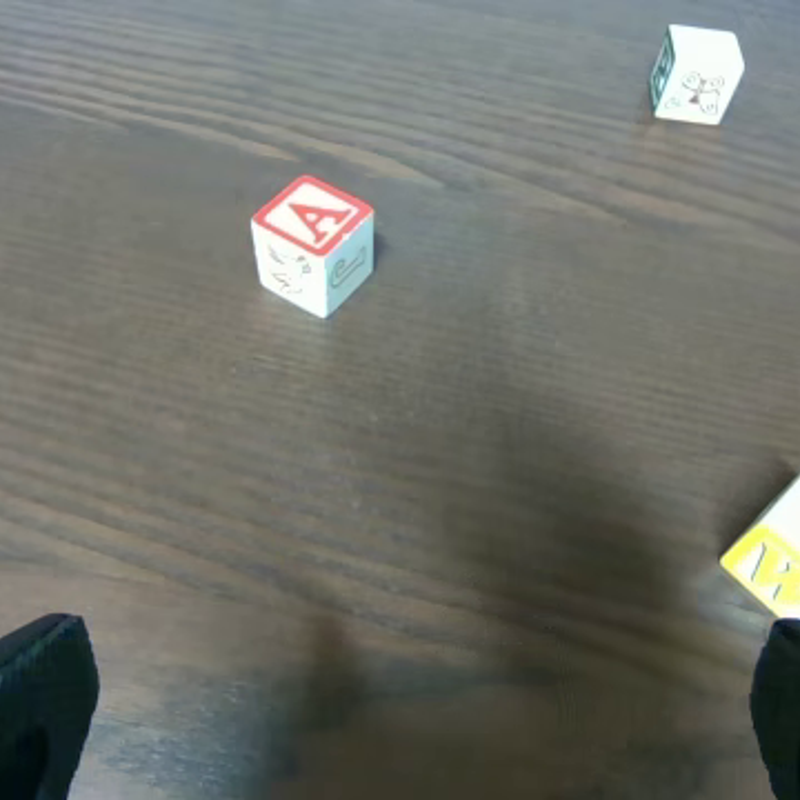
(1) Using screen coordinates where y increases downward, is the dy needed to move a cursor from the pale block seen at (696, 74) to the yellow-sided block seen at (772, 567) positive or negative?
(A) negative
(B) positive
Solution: B
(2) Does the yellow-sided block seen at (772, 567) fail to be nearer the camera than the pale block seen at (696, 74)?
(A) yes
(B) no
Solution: B
